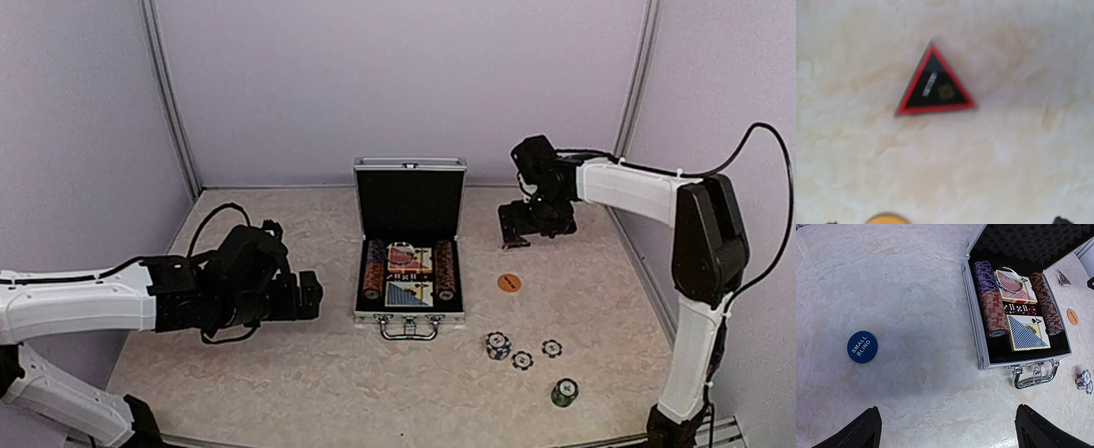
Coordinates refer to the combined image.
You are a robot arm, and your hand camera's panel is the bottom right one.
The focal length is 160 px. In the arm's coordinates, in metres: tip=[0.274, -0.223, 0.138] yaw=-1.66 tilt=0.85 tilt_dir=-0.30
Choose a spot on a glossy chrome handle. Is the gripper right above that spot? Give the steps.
Glossy chrome handle: at (1034, 377)
Going straight down, the gripper lands at: (925, 406)
Gap right in the image ≈ 0.181 m
Gap up in the image ≈ 0.035 m
Image right, in the arm's axes = (cos(yaw), sin(yaw)) = (cos(-1.66), sin(-1.66)) = (-0.089, -0.996)
Image up, in the arm's axes = (-sin(yaw), cos(yaw)) = (0.996, -0.089)
Move = gap right * image right + gap up * image up = 0.181 * (-0.089, -0.996) + 0.035 * (0.996, -0.089) = (0.019, -0.183) m
Goal = tip + move = (0.274, -0.223) + (0.019, -0.183) = (0.293, -0.406) m
Distance to move = sqrt(0.019^2 + (-0.183)^2) = 0.184 m
Lined up (within 0.02 m)? 0.184 >= 0.02, so no
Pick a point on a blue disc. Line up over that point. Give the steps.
Blue disc: at (862, 347)
Going straight down, the gripper lands at: (925, 406)
Gap right in the image ≈ -0.097 m
Gap up in the image ≈ 0.081 m
Image right, in the arm's axes = (cos(yaw), sin(yaw)) = (cos(-1.66), sin(-1.66)) = (-0.089, -0.996)
Image up, in the arm's axes = (-sin(yaw), cos(yaw)) = (0.996, -0.089)
Move = gap right * image right + gap up * image up = -0.097 * (-0.089, -0.996) + 0.081 * (0.996, -0.089) = (0.089, 0.089) m
Goal = tip + move = (0.274, -0.223) + (0.089, 0.089) = (0.363, -0.134) m
Distance to move = sqrt(0.089^2 + 0.089^2) = 0.126 m
Already lined up (within 0.02 m)? 0.126 >= 0.02, so no
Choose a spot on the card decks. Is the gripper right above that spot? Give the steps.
Card decks: at (1026, 332)
Going straight down, the gripper lands at: (925, 406)
Gap right in the image ≈ 0.168 m
Gap up in the image ≈ 0.110 m
Image right, in the arm's axes = (cos(yaw), sin(yaw)) = (cos(-1.66), sin(-1.66)) = (-0.089, -0.996)
Image up, in the arm's axes = (-sin(yaw), cos(yaw)) = (0.996, -0.089)
Move = gap right * image right + gap up * image up = 0.168 * (-0.089, -0.996) + 0.110 * (0.996, -0.089) = (0.095, -0.177) m
Goal = tip + move = (0.274, -0.223) + (0.095, -0.177) = (0.369, -0.400) m
Distance to move = sqrt(0.095^2 + (-0.177)^2) = 0.201 m
Lined up (within 0.02 m)? 0.201 >= 0.02, so no
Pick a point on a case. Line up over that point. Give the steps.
Case: at (975, 317)
Going straight down, the gripper lands at: (925, 406)
Gap right in the image ≈ 0.074 m
Gap up in the image ≈ 0.133 m
Image right, in the arm's axes = (cos(yaw), sin(yaw)) = (cos(-1.66), sin(-1.66)) = (-0.089, -0.996)
Image up, in the arm's axes = (-sin(yaw), cos(yaw)) = (0.996, -0.089)
Move = gap right * image right + gap up * image up = 0.074 * (-0.089, -0.996) + 0.133 * (0.996, -0.089) = (0.126, -0.086) m
Goal = tip + move = (0.274, -0.223) + (0.126, -0.086) = (0.400, -0.309) m
Distance to move = sqrt(0.126^2 + (-0.086)^2) = 0.153 m
Already lined up (within 0.02 m)? 0.153 >= 0.02, so no
